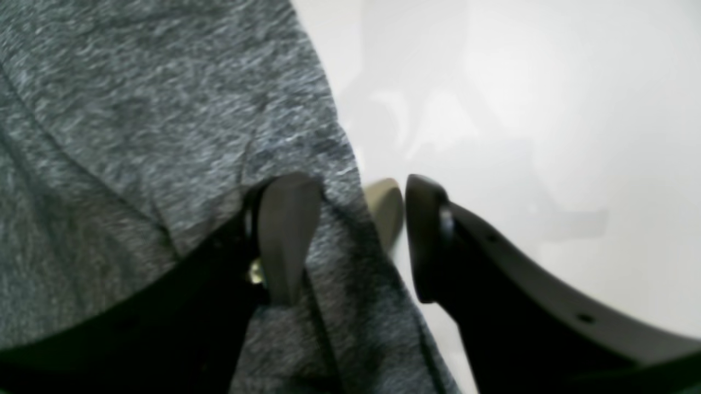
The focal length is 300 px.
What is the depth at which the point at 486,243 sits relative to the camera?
0.071 meters

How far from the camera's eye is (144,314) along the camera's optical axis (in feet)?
0.176

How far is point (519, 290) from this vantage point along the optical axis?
0.192 ft

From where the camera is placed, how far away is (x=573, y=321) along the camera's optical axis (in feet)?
0.164

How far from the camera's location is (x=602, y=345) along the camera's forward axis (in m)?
0.044

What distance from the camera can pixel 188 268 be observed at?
6.7 cm

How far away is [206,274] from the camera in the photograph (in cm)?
6.5

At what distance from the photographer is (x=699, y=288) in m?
0.119

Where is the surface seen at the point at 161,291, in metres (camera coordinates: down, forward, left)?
(0.019, 0.060, 0.038)

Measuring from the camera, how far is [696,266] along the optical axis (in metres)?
0.118
